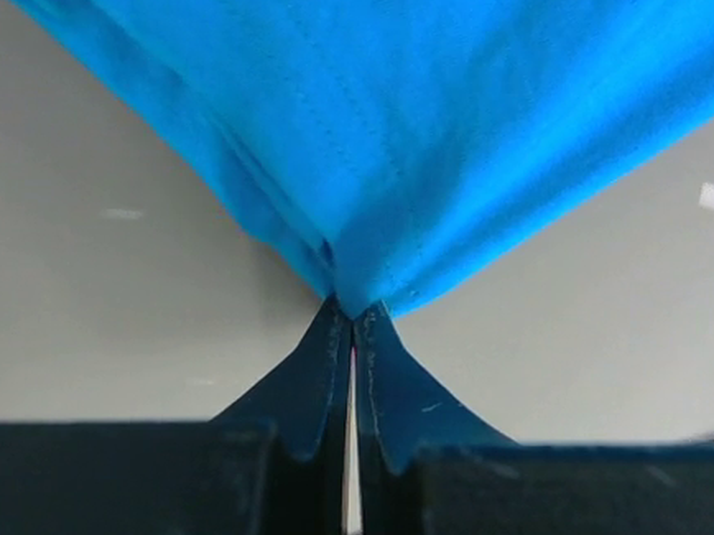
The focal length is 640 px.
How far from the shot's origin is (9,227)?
116 mm

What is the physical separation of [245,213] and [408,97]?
0.125ft

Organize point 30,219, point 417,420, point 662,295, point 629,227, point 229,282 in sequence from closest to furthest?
point 417,420
point 30,219
point 229,282
point 629,227
point 662,295

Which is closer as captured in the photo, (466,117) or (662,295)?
(466,117)

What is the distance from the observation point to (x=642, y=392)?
21.5 centimetres

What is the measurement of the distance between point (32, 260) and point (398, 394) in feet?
0.256

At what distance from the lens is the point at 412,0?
0.357 ft

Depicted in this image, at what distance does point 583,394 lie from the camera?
8.08 inches

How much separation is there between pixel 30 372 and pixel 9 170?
0.051m

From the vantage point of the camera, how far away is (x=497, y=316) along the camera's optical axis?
0.557ft

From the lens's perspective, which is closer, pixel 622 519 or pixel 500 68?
pixel 622 519

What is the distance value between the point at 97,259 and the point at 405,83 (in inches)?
2.71

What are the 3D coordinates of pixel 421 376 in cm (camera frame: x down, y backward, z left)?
(1.6, -9.8, -1.0)

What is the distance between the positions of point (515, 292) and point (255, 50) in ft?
0.305

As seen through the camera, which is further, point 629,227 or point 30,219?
point 629,227

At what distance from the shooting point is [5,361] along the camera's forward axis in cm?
13.6

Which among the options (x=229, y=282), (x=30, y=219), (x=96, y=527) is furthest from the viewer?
(x=229, y=282)

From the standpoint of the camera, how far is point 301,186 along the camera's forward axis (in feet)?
0.400

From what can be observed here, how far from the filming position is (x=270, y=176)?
0.121 m

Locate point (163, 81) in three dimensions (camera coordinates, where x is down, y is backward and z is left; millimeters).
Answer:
(-31, -106, 33)

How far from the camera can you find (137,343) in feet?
0.468

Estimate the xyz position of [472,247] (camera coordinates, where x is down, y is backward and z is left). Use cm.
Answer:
(-0.5, -14.4, -2.6)
